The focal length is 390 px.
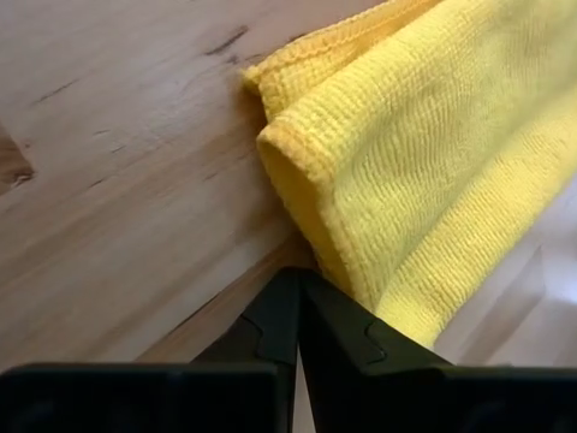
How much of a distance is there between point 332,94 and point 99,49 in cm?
5.0

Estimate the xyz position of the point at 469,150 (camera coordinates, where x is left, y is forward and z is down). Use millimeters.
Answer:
(-59, 131, -22)

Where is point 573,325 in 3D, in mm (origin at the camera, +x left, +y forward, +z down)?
(-169, 238, 65)

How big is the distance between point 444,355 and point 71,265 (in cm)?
14.0

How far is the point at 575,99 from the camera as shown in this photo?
7.01 inches

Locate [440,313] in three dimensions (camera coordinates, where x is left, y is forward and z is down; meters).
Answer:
(-0.049, 0.128, 0.031)

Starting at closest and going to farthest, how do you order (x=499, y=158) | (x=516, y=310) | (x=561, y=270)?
1. (x=499, y=158)
2. (x=516, y=310)
3. (x=561, y=270)

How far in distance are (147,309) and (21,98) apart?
47 millimetres

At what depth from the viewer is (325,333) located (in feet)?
0.24

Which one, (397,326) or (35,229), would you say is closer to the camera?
(35,229)

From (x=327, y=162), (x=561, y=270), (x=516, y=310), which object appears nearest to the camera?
(x=327, y=162)

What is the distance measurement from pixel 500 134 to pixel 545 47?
0.131ft

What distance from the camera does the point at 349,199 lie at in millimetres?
97

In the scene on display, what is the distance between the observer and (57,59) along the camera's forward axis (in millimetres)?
66

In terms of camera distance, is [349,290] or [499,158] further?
[499,158]

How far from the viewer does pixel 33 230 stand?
0.222ft

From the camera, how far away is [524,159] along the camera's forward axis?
15.6cm

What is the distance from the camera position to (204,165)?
0.276ft

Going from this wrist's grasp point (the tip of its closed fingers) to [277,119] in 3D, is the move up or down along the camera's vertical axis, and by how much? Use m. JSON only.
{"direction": "up", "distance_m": 0.042}

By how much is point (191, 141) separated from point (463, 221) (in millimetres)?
99

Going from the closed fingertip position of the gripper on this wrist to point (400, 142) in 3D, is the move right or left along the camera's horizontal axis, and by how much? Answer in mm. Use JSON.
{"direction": "right", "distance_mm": 26}

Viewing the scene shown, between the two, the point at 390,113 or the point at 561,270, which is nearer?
the point at 390,113

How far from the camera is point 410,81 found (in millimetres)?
103

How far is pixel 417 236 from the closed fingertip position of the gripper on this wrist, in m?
0.04

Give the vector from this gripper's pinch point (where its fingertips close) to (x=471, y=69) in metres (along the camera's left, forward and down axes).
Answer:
(-0.051, 0.011, -0.065)

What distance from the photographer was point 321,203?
0.09 metres

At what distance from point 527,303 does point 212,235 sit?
0.17m
